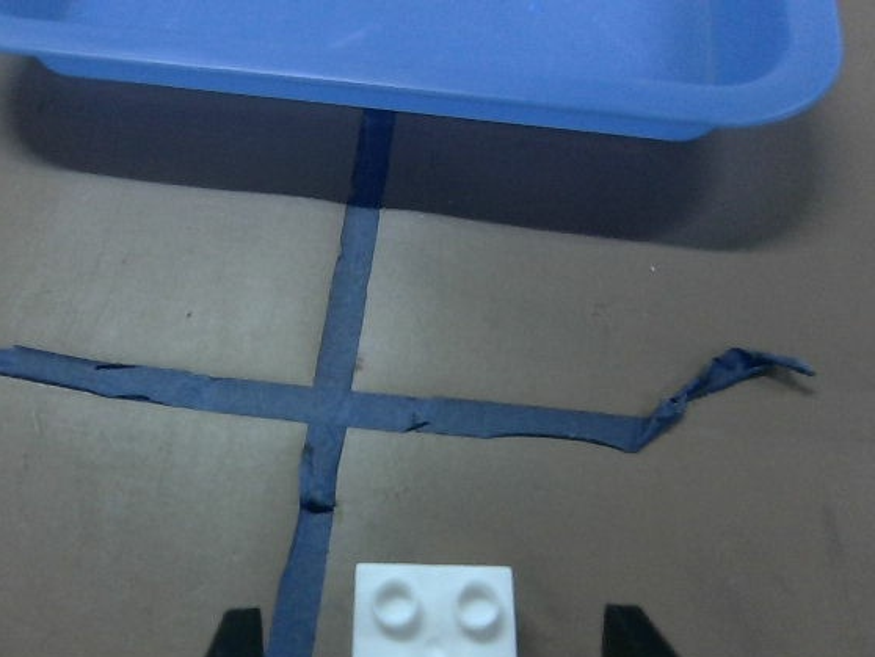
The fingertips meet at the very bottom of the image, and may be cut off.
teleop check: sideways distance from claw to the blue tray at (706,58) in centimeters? 9.4 centimetres to the right
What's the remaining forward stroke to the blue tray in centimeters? 8.8 centimetres
